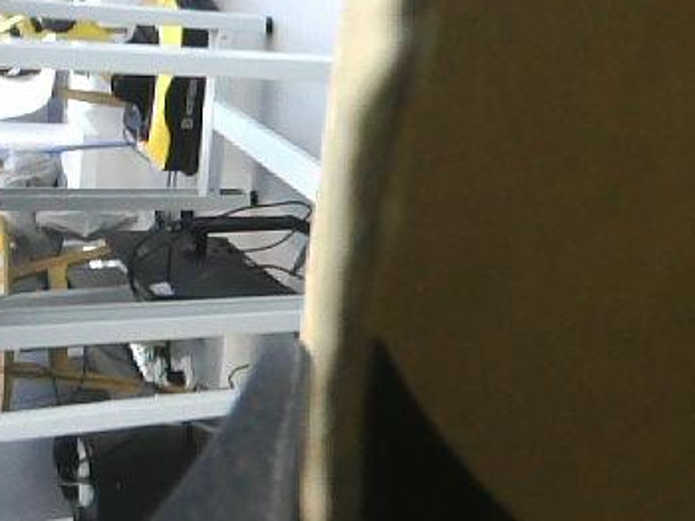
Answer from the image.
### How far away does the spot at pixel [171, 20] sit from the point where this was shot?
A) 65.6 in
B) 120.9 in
B

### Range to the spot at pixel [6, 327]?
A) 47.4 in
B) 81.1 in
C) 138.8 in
B

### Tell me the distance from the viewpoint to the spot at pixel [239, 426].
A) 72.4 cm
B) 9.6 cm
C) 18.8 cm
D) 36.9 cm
B

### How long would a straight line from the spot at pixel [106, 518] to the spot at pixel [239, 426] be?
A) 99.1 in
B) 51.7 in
A

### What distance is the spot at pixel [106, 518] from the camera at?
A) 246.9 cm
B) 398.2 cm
A

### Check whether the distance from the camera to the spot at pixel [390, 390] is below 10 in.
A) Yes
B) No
A

